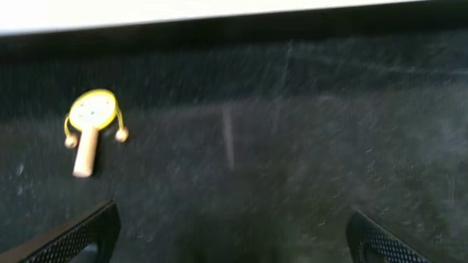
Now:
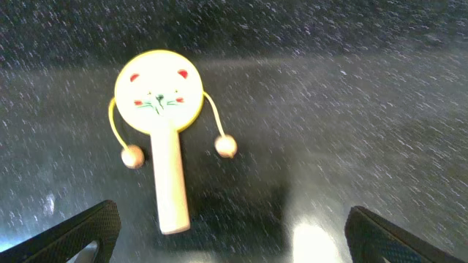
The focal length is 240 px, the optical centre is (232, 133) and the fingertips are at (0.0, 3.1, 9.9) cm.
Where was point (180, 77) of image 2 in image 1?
[106, 103]
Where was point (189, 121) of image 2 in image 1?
[104, 124]
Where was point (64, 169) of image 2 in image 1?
[34, 152]
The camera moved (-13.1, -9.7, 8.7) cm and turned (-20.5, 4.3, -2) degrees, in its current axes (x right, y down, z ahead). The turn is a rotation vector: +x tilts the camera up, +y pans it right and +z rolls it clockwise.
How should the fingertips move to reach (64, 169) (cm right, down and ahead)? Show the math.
Match in image 1: (34, 152)
Lens distortion: small
Corrected for the turn = (34, 152) rotated by (20.5, -4.3, 2) degrees = (-7, 54)
Parallax in y = 54 - 169 = -115 px
Pixels from centre = 54 - 133 = -79 px
Depth = (focal length × move down - pixels from centre × move ahead) / parallax = (240 × (-9.7) - (-79) × 8.7) / (-115) = (-2328 - (-687.3)) / (-115) = -1640.7 / (-115) = 14.3 cm
Right of the camera = (x - centre x) × depth / focal length = (64 - 232) × 14.3 / 240 = -10.0 cm
Down from the camera = (y - centre y) × depth / focal length = (169 - 133) × 14.3 / 240 = 2.1 cm
Offset = (right, down, depth) - fingertips = (-10.0, 2.1, 14.3) - (0.0, 3.1, 9.9) = (-10.0, -1.0, 4.4) cm
Would closing now pinch that exact spot? no
